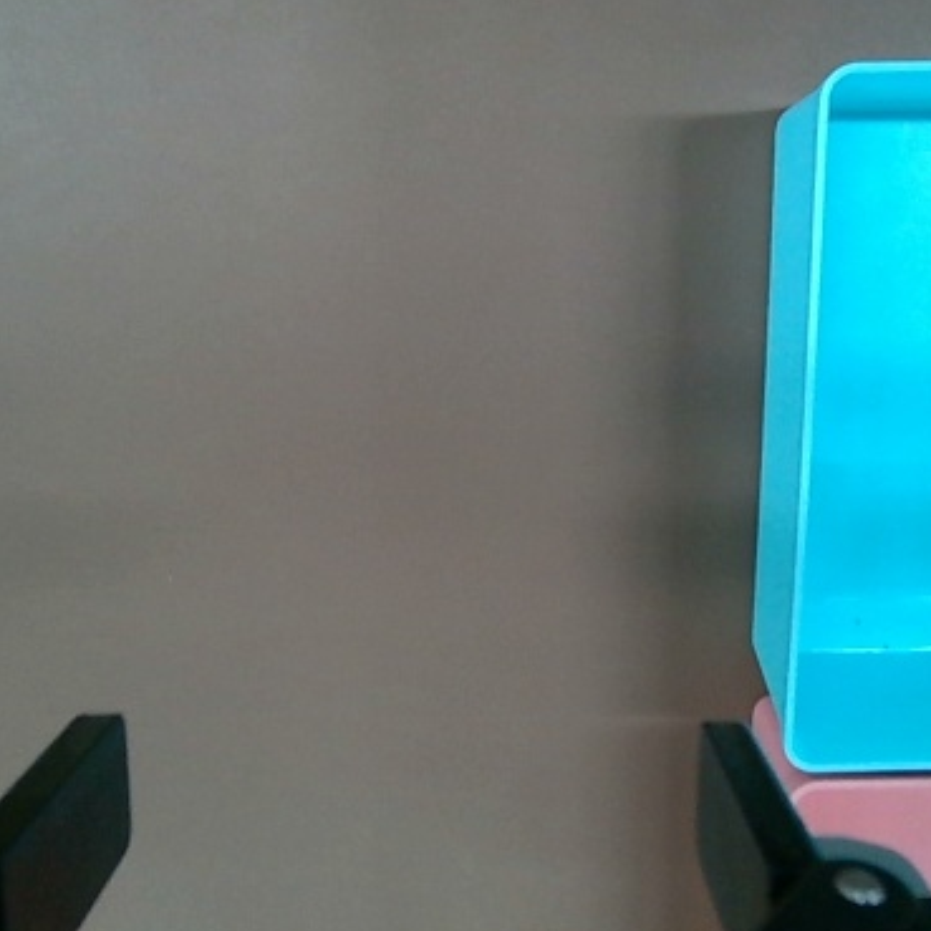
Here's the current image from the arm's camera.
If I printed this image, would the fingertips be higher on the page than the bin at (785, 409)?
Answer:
no
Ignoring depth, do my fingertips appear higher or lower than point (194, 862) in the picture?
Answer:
higher
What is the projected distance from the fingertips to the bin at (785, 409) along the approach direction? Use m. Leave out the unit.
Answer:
0.303
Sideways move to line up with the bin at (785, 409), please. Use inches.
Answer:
right: 6.2
